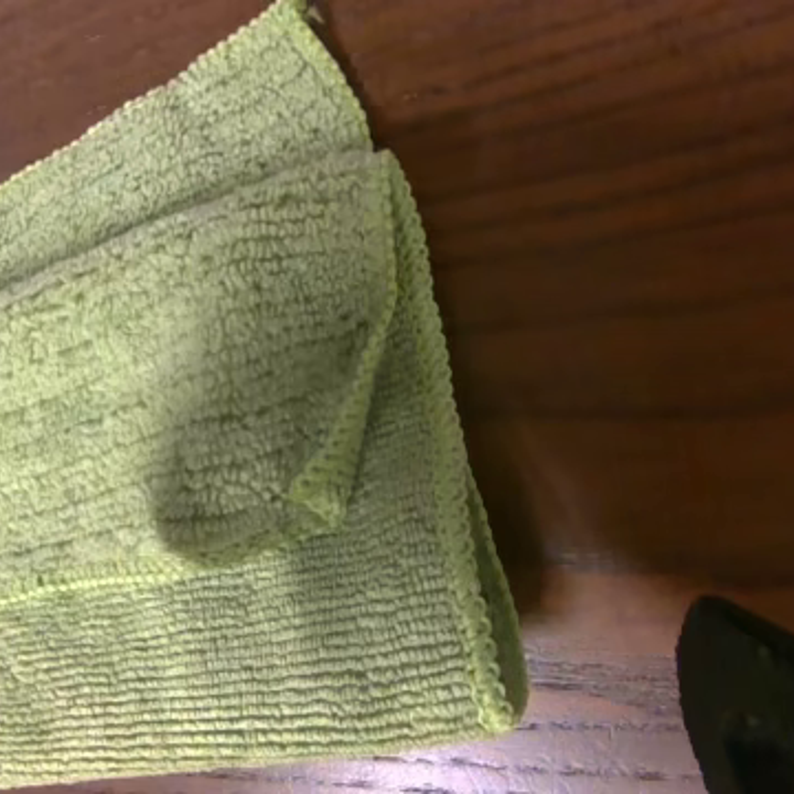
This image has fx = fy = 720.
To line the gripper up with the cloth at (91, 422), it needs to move 42 mm left.
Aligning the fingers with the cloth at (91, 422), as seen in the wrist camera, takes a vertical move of 12 mm up.
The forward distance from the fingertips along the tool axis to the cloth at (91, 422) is 44 mm.
